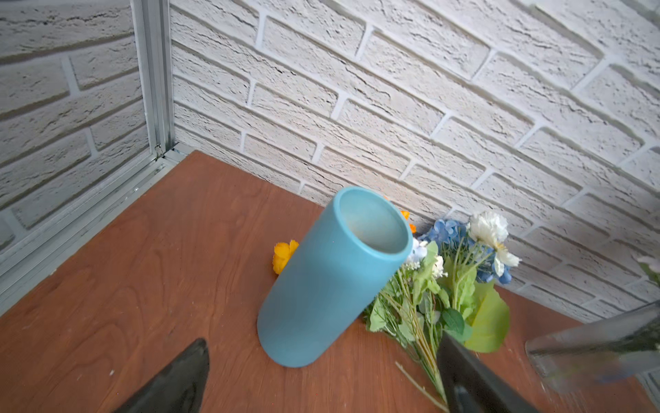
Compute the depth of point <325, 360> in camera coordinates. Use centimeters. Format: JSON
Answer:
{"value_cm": 30.9}
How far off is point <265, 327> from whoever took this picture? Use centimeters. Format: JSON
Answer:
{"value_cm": 26.9}
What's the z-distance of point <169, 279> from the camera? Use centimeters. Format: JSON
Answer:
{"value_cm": 29.9}
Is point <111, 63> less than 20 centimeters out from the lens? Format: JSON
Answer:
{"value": false}
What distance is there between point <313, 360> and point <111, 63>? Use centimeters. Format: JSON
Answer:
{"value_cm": 45.5}
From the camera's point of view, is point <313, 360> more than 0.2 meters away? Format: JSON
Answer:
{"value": true}
